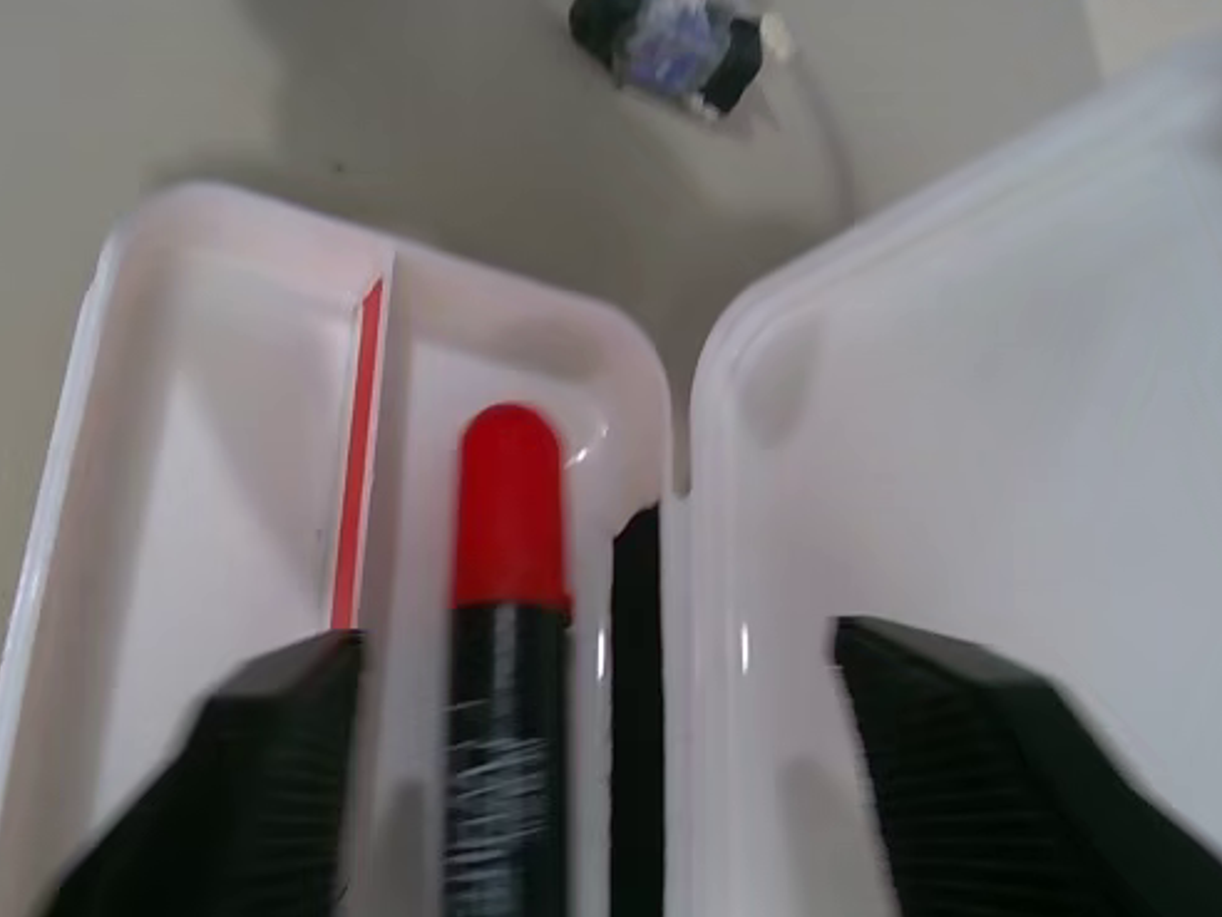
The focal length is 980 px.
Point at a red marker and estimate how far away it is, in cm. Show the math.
Location: (505, 816)
Opposite edges: (448, 785), (565, 785)
Size in pixels = 565 - 448 = 117 px
Actual size ≈ 1.7 cm
Distance from the camera = focal length · actual size / size in pixels = 980 · 1.7 / 117 = 14.2 cm
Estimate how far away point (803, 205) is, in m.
0.230
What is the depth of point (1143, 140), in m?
0.119
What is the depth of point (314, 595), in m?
0.146
